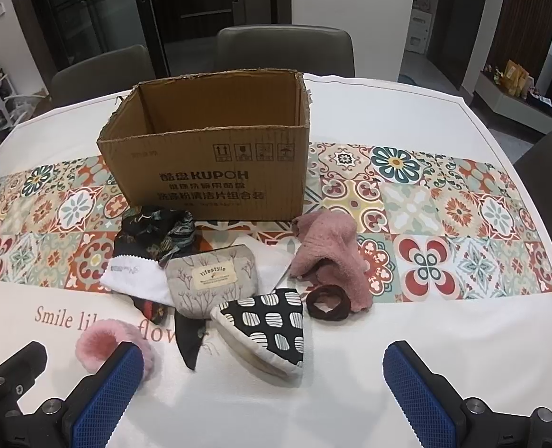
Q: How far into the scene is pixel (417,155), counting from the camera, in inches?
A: 19.3 inches
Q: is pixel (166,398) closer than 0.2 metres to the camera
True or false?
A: False
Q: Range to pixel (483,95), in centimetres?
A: 189.1 centimetres
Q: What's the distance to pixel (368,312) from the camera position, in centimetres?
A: 31.6 centimetres
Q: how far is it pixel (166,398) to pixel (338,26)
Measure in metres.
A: 1.594 metres
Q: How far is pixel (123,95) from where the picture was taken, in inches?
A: 26.7 inches
